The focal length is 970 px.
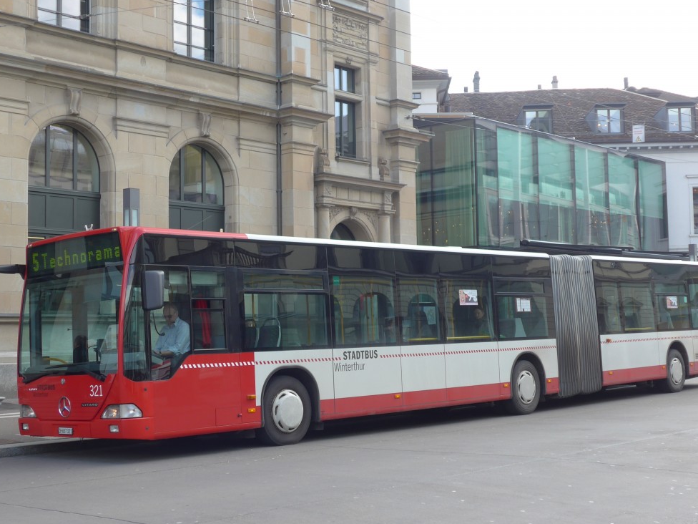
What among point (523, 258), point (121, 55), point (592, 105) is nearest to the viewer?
point (523, 258)

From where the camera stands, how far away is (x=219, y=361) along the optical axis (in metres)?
12.3

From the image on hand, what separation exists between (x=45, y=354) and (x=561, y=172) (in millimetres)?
30942

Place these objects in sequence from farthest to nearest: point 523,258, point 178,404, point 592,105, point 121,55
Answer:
1. point 592,105
2. point 121,55
3. point 523,258
4. point 178,404

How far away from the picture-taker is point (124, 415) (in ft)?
37.1

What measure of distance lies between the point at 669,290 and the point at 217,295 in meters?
13.1

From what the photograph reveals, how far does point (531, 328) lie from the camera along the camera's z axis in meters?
17.9

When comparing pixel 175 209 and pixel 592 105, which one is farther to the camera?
pixel 592 105

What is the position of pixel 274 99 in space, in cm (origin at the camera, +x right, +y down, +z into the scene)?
(-199, -435, 2609)

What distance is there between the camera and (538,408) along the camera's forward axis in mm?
18911

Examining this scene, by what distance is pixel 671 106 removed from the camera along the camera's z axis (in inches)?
2083

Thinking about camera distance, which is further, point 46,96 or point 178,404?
point 46,96

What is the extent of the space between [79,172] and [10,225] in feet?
8.19

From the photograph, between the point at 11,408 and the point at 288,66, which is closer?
the point at 11,408

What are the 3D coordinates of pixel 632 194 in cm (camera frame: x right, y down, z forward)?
(1333, -318, 4588)

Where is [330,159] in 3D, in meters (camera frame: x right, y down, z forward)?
(-0.52, -2.88, 27.48)

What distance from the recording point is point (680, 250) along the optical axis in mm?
51336

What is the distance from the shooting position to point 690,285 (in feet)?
74.9

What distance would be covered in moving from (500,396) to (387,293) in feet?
11.1

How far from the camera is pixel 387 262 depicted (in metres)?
14.9

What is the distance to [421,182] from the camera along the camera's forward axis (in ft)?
122

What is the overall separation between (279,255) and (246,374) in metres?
1.75

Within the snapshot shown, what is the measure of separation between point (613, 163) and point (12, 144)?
30625 mm
